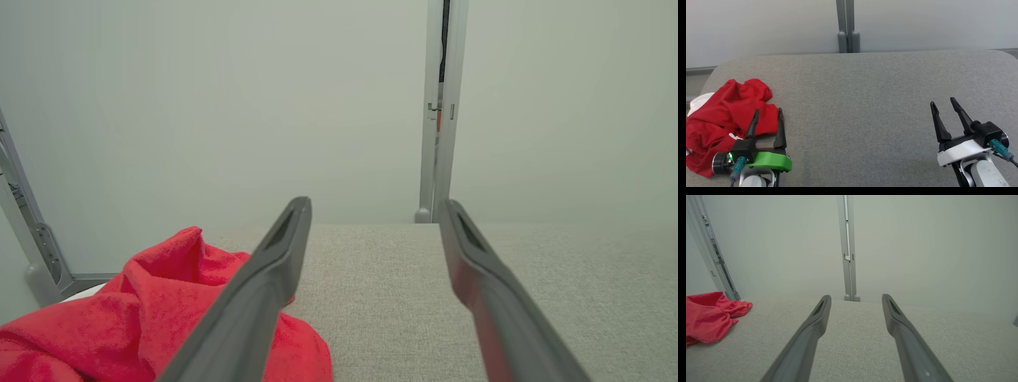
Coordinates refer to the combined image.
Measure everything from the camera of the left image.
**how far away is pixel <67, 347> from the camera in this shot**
20.0 centimeters.

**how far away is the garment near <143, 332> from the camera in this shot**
18.9 centimeters.

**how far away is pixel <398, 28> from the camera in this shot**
65.8 centimeters.

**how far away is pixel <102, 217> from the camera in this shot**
89.8 centimeters.

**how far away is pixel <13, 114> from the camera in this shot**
79.7 centimeters.

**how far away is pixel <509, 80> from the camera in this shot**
67.7 centimeters.

